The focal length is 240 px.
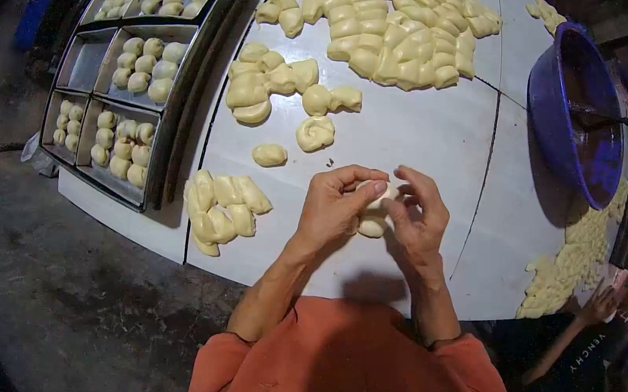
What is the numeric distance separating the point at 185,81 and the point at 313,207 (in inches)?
10.19

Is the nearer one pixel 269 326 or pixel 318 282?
pixel 269 326

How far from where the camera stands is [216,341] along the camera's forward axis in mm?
275

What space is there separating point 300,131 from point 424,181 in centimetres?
19.6

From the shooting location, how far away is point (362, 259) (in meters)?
0.389

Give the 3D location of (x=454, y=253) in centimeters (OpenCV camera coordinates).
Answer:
(26.0, 11.1, 38.8)

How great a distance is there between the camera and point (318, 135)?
354 mm

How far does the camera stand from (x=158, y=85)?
28.1cm

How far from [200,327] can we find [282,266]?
55.4cm

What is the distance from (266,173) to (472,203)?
0.371 meters

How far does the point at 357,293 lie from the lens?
15.45 inches

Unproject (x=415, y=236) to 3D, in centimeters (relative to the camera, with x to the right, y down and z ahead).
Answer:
(12.3, 5.0, 27.1)

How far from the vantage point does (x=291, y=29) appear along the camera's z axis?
12.96 inches

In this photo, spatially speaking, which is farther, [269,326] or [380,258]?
[380,258]

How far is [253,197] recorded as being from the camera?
362mm

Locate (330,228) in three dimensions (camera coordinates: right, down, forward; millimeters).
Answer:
(19, 36, 270)

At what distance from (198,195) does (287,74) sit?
0.782 feet

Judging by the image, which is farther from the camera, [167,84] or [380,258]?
[380,258]

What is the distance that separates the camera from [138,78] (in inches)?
11.32

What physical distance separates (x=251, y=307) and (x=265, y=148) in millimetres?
234

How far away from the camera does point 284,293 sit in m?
0.309
